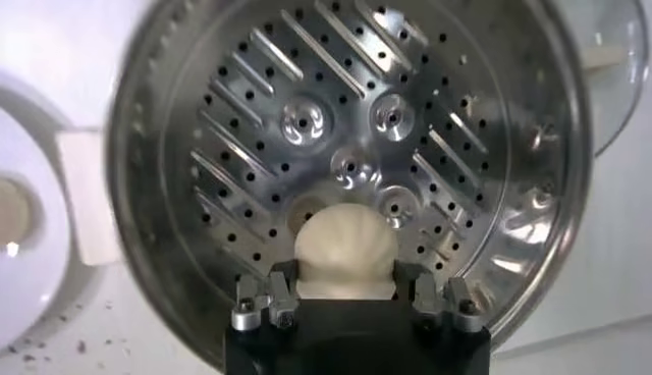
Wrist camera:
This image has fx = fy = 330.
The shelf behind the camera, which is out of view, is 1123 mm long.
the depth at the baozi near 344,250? 22.0cm
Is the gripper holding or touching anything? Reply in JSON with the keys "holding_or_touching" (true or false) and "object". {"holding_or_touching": true, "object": "pale, rounded bun-like item"}
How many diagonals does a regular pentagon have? Five
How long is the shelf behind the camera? The shelf behind the camera is 1123 mm long.
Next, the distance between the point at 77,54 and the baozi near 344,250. 34.4cm
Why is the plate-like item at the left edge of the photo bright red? It isn't red; the round item at the left edge is white.
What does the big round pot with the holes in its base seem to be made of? Shiny metal, probably stainless steel
